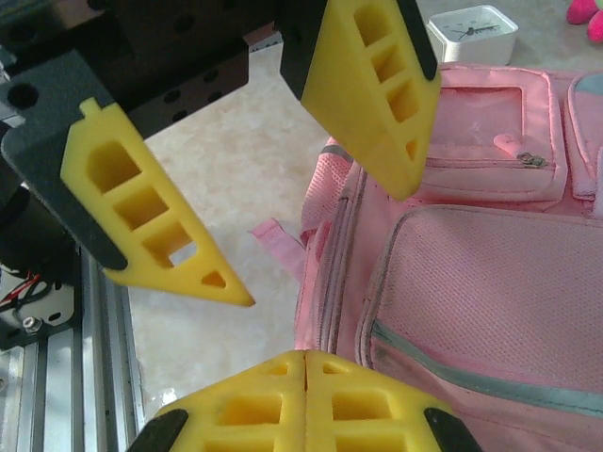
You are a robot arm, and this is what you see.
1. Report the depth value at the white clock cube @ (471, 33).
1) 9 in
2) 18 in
2
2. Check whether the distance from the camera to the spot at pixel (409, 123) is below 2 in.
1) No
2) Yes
1
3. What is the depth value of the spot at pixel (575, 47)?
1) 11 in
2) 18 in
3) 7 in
2
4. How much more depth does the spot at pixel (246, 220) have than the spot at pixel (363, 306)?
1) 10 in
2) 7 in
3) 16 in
2
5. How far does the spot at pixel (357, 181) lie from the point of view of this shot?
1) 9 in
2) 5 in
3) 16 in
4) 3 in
1
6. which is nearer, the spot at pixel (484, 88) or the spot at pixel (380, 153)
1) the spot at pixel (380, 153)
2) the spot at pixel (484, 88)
1
